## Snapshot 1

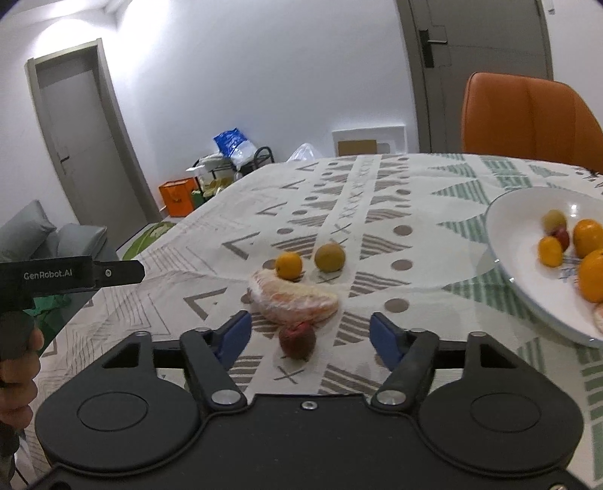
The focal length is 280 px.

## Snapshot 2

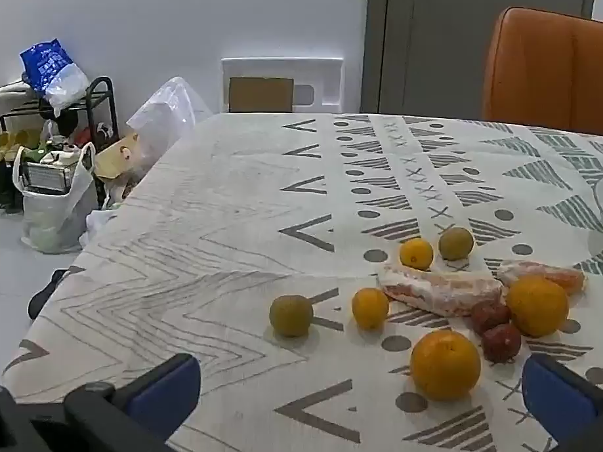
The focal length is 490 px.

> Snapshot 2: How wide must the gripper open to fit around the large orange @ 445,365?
I'd estimate 3.8 centimetres.
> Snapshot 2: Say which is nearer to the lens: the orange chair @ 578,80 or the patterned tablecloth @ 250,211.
The patterned tablecloth is closest.
